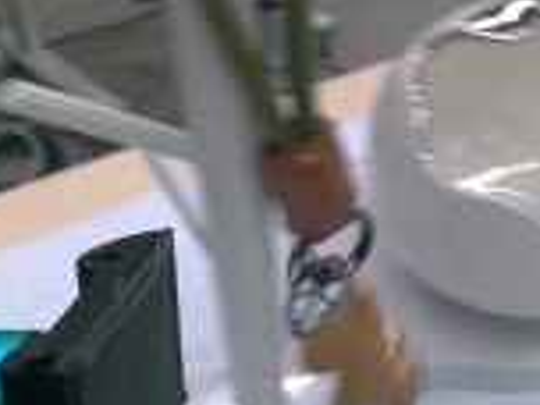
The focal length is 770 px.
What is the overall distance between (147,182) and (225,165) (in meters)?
0.23

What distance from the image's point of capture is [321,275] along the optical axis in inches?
8.72

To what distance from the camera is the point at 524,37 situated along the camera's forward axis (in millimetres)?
322

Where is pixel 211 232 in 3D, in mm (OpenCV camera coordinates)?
(-16, 9, 224)

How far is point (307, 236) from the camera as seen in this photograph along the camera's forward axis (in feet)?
0.70

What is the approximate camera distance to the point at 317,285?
0.22 m

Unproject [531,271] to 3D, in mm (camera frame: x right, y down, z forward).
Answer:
(94, 25, 268)

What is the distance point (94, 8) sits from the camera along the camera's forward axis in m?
2.18

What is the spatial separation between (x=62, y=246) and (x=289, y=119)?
22.7cm

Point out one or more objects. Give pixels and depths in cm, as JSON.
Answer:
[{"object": "white stand", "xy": [229, 293], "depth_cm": 23.4}, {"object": "brown keychain charm", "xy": [364, 360], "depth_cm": 23.5}]

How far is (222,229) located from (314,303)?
0.04 m

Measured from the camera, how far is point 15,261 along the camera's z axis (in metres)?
0.39

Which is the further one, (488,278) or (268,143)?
(488,278)

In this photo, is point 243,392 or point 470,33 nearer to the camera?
point 243,392

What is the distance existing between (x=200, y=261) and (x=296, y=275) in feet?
0.53

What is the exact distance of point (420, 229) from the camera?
0.932 feet

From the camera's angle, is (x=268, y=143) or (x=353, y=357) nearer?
(x=268, y=143)

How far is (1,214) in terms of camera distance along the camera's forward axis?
444 millimetres
